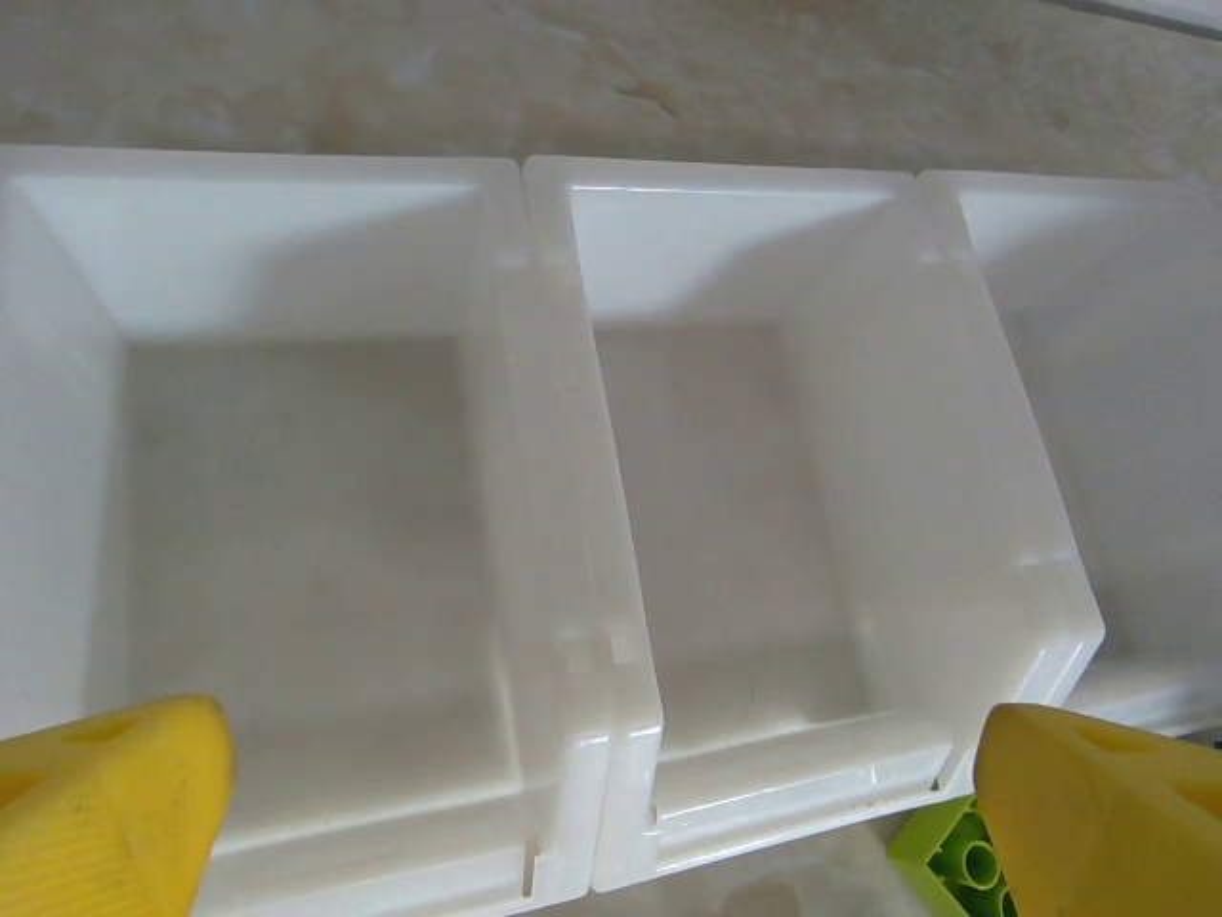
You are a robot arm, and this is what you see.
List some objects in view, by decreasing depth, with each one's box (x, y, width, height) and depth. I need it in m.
1. white plastic bin: [928, 174, 294, 560]; 0.288 m
2. white plastic bin: [525, 157, 577, 733]; 0.267 m
3. white plastic bin: [0, 147, 609, 770]; 0.230 m
4. green toy brick: [888, 797, 130, 120]; 0.226 m

